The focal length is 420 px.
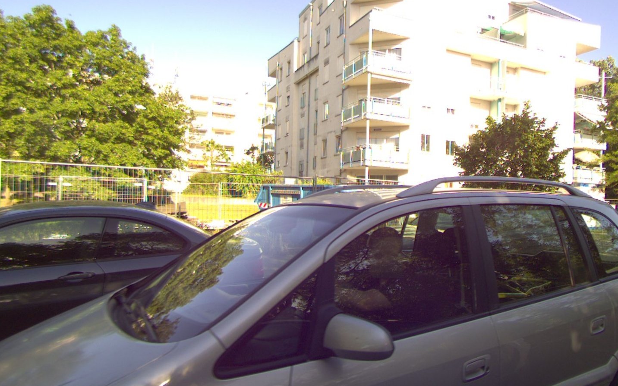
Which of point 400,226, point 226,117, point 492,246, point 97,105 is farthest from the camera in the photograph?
point 226,117

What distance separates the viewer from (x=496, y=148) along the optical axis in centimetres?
1674

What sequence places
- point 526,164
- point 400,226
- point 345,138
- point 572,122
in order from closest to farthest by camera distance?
point 400,226 < point 526,164 < point 345,138 < point 572,122

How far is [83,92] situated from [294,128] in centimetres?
2035

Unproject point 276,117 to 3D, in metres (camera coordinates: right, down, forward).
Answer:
(-3.16, -7.27, 42.88)

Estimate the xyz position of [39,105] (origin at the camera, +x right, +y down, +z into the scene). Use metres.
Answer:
(-12.61, -3.92, 20.63)

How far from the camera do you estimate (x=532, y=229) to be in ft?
7.53

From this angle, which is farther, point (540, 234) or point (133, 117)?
point (133, 117)

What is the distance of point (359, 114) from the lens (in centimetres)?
2604

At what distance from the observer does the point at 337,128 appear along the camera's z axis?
98.8 feet

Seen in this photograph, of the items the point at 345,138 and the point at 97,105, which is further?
the point at 345,138

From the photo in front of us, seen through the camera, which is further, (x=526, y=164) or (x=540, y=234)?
(x=526, y=164)

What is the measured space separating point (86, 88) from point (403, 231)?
79.0 ft

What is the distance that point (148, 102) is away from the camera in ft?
77.1

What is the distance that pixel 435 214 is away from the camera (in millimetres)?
2070

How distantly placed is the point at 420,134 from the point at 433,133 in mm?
2003

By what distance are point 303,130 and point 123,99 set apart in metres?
17.9

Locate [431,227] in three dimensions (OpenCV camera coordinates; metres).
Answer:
(0.57, 0.15, 1.93)

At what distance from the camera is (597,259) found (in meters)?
2.66

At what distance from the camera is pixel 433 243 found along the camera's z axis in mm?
2425

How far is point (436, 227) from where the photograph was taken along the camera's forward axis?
6.34ft

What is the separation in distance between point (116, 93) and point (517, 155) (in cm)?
2268

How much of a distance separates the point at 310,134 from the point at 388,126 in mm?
9396
